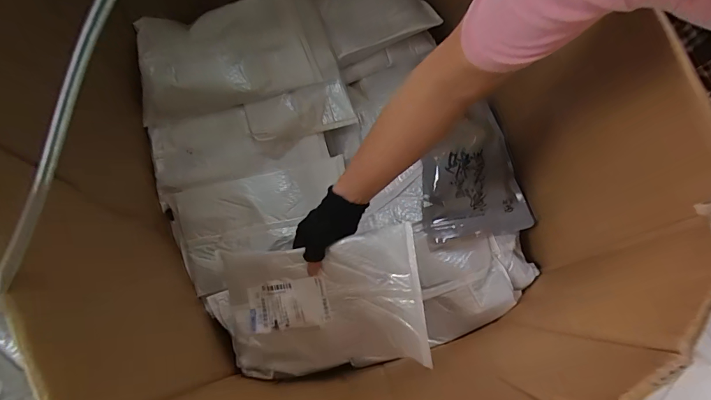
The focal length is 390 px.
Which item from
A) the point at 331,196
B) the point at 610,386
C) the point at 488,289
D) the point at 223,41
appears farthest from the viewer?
the point at 223,41

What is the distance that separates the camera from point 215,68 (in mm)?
703

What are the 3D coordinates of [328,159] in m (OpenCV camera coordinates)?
(-0.050, -0.075, 0.724)

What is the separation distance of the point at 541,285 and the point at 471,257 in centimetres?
11.4

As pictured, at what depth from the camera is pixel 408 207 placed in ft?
2.324

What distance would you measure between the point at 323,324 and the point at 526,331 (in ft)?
0.920

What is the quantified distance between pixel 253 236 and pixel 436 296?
33.3 centimetres

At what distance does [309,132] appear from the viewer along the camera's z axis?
0.730m

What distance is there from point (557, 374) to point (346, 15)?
2.212ft

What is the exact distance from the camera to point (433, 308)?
64.3 centimetres

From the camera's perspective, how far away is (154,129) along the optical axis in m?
0.700

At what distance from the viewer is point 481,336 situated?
615 millimetres

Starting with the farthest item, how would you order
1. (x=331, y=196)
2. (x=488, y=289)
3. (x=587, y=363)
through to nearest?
(x=488, y=289) > (x=331, y=196) > (x=587, y=363)

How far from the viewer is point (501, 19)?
0.287 meters

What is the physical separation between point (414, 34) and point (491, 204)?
34.7 centimetres

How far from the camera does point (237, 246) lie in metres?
0.688

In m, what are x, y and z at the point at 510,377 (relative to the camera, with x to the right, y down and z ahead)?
(0.164, 0.188, 0.411)

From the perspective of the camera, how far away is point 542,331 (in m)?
0.473

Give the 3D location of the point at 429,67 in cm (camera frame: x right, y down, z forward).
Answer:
(7.4, -13.3, 38.9)

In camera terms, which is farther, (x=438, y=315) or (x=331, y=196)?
(x=438, y=315)

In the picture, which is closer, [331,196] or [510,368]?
[510,368]

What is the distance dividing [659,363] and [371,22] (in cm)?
65.9

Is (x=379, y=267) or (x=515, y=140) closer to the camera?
(x=379, y=267)
